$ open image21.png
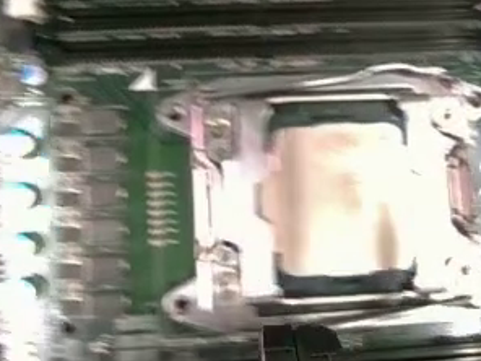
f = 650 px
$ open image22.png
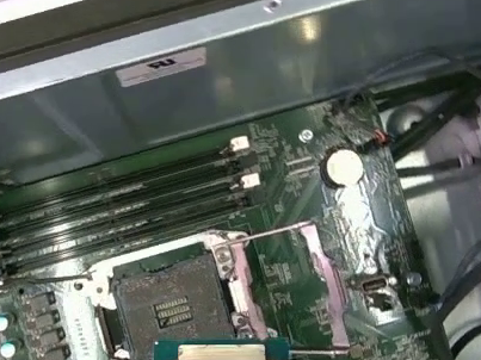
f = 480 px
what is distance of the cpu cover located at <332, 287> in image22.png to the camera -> 26.6cm
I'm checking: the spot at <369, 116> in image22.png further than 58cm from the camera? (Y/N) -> N
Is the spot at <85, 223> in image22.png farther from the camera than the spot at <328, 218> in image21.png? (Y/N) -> Y
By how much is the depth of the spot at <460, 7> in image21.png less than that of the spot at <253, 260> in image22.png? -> 6.6cm
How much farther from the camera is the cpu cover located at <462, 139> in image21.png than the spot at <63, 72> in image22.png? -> 7.6cm
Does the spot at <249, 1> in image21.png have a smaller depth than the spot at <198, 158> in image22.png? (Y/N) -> Y
